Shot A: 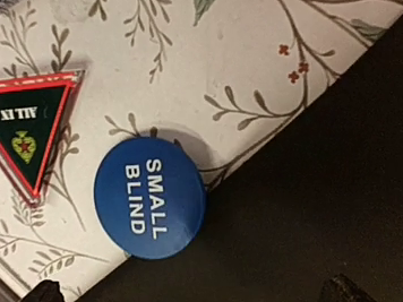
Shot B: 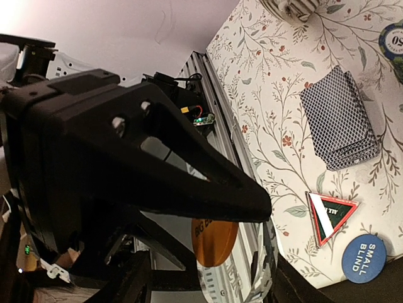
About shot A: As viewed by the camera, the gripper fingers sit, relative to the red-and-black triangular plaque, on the right.
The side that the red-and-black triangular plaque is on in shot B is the right.
